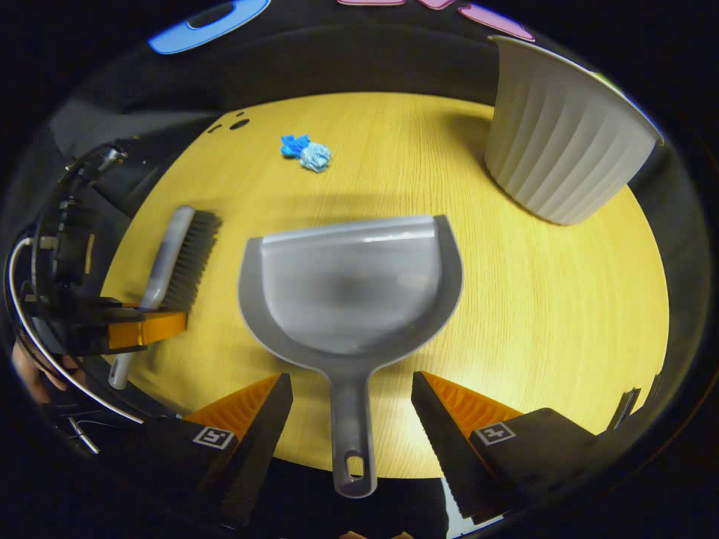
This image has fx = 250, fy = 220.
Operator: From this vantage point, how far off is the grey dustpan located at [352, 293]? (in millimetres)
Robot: 221 mm.
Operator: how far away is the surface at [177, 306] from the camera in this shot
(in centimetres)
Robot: 21.6 cm.
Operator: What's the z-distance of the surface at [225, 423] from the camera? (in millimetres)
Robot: 72 mm.
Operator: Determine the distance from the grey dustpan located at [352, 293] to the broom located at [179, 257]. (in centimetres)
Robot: 21.5 cm.
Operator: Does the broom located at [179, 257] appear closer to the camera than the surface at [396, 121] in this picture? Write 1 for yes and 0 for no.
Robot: 1
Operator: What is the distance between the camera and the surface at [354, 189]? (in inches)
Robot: 11.2 in.
